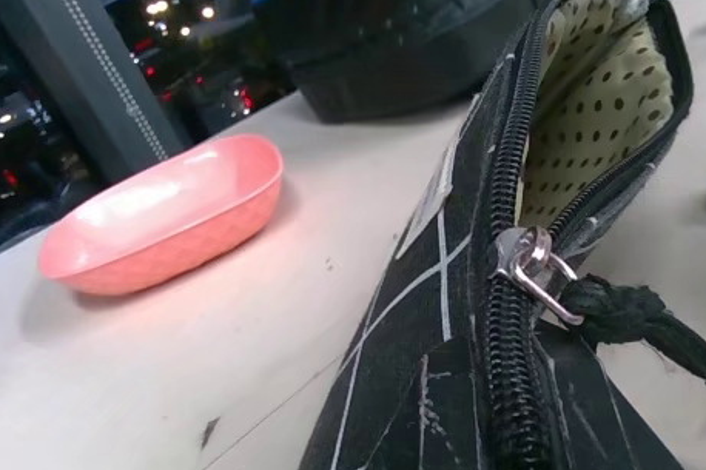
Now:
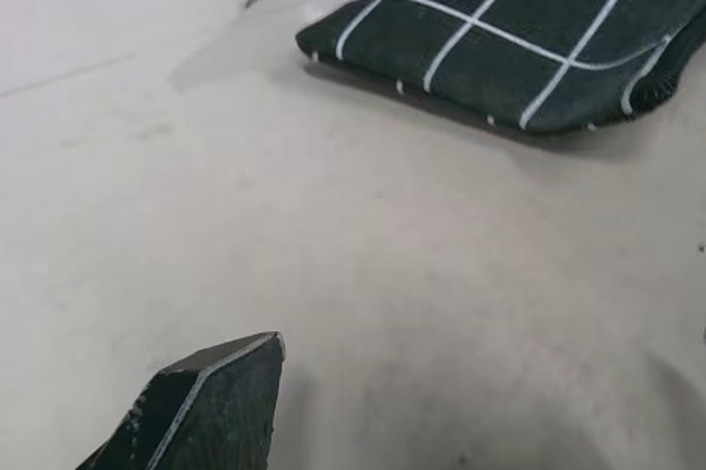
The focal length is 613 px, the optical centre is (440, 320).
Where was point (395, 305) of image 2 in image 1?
out of view
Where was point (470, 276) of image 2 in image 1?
out of view
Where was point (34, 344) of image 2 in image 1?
out of view
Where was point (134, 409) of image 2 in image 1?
on the gripper
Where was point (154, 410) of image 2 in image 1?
on the gripper
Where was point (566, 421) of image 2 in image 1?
out of view
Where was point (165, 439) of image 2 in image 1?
on the gripper
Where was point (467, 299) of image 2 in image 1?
out of view
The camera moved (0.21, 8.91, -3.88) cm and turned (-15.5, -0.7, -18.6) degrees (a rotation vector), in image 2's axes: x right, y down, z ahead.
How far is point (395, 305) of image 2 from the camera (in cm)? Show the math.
In image 1: out of view, so can't triangulate
Depth ≈ 13.5 cm
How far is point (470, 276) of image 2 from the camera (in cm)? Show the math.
In image 1: out of view, so can't triangulate
Depth ≈ 13.9 cm
